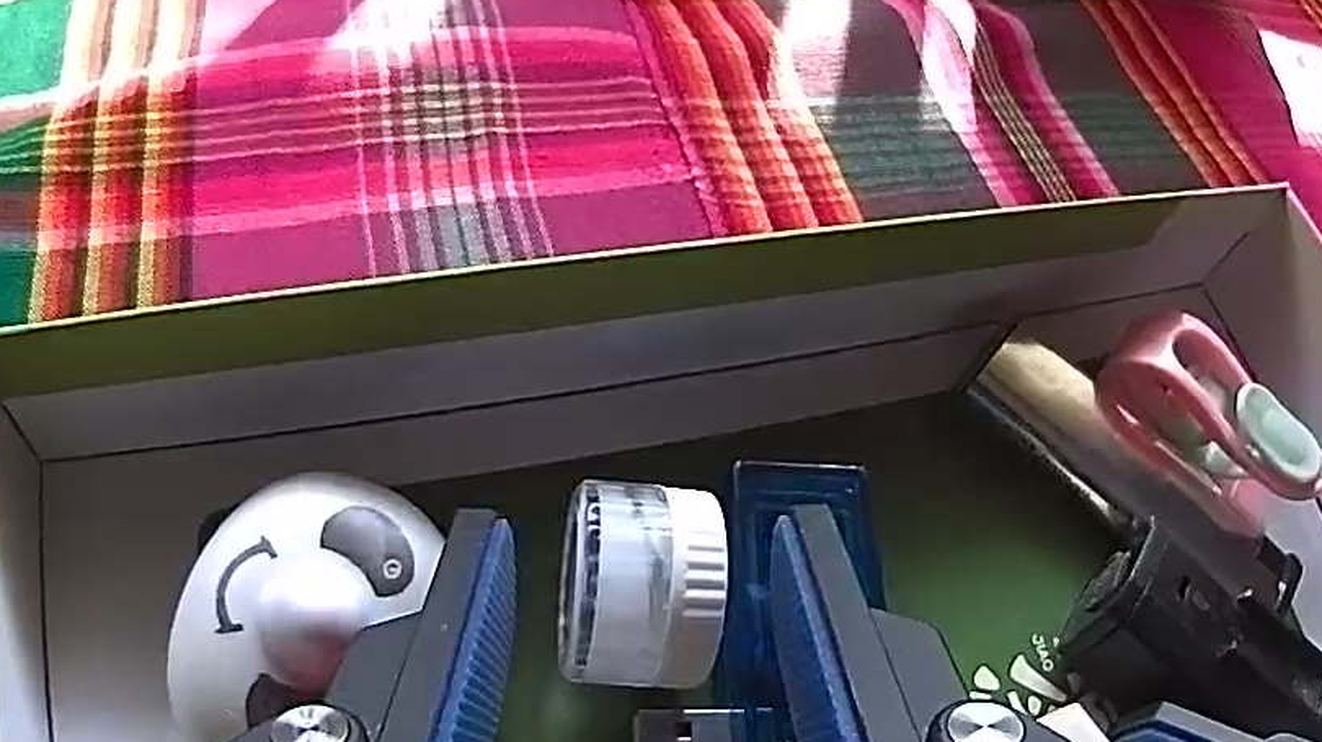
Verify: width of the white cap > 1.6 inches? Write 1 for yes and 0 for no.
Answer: 0
